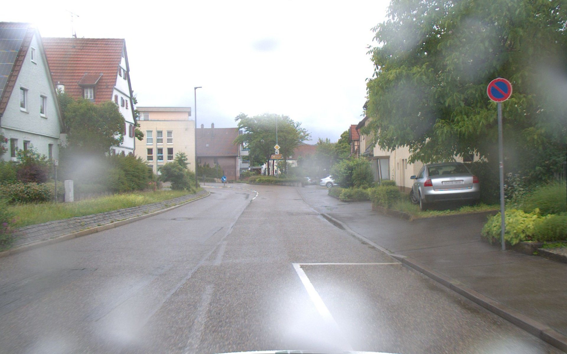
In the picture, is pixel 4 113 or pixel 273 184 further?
pixel 273 184

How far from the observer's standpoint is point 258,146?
6836cm

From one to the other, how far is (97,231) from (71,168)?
1714 centimetres

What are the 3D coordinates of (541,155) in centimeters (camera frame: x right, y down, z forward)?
(700, -49, 1317)

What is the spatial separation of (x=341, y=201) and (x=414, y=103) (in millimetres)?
11546

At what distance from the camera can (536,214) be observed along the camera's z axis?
8.87 m

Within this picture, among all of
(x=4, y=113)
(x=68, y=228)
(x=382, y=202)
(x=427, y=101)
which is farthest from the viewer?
(x=4, y=113)

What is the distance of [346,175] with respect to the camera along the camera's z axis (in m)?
29.2

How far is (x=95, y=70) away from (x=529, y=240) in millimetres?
39326

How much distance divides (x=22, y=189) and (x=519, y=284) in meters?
19.8

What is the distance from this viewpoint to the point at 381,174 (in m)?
33.7

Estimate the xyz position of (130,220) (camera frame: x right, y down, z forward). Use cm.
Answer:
(-501, 142, 1521)

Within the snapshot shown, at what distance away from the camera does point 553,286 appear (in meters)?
6.17

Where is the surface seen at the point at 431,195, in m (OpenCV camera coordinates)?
(4.30, 0.61, 14.32)

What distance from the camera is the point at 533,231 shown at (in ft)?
27.1

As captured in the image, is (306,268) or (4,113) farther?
(4,113)

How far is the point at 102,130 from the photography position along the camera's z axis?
28926 millimetres

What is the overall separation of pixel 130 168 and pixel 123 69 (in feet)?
46.7

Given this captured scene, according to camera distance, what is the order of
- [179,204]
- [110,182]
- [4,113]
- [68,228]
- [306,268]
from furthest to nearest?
[110,182]
[179,204]
[4,113]
[68,228]
[306,268]

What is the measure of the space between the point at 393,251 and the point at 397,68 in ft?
24.4

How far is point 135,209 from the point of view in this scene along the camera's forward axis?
17044 millimetres

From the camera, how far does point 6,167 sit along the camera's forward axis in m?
20.5

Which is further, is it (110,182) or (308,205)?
(110,182)
